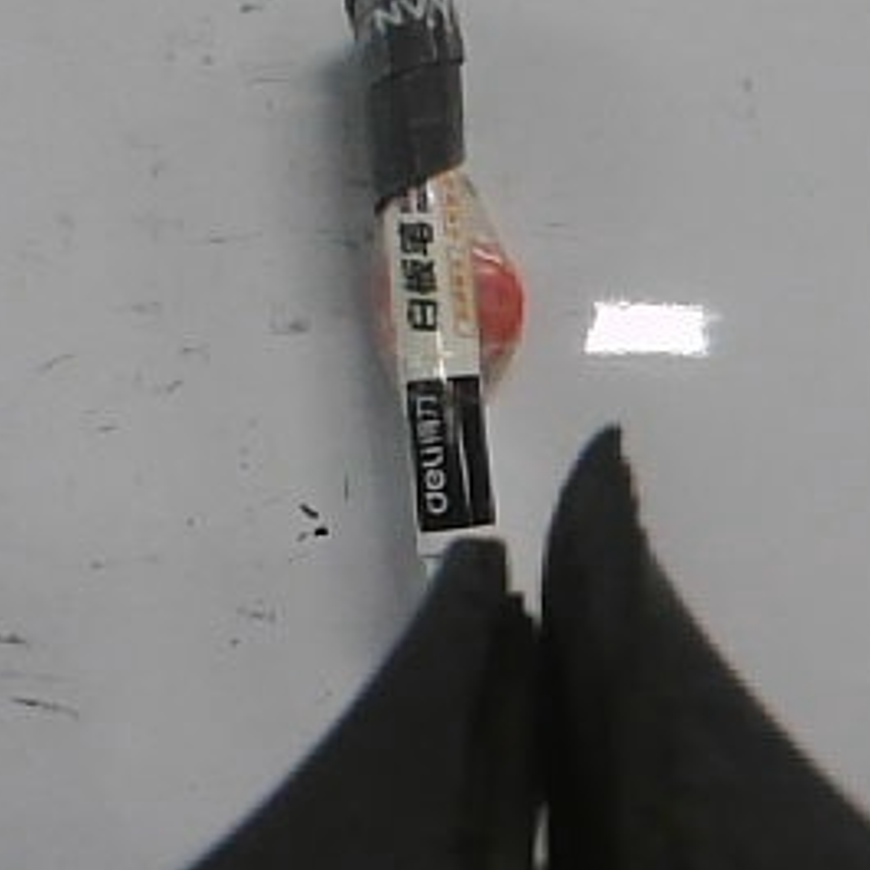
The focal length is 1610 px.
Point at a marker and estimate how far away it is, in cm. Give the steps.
Location: (444, 274)
Opposite edges: (379, 266), (499, 243)
Apparent size = sqrt((499 - 379)**2 + (266 - 243)**2) = 122 px
Physical size ~ 2.4 cm
Distance from the camera = focal length * physical size / apparent size = 1610 * 2.4 / 122 = 31.7 cm
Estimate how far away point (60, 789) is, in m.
0.31
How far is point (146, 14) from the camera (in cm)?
32.3
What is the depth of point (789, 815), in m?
0.08
